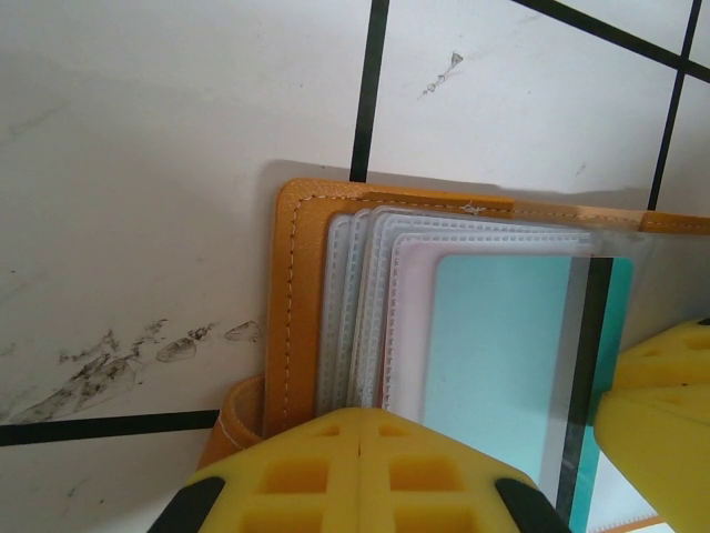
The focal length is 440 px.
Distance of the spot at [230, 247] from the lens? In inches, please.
3.3 inches

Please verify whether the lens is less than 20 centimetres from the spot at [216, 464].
yep

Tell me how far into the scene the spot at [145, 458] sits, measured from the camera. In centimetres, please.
8.5 centimetres

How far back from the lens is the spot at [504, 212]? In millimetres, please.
106 millimetres

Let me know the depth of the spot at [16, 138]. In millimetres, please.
68 millimetres

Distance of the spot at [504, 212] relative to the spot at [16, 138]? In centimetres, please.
9.7 centimetres

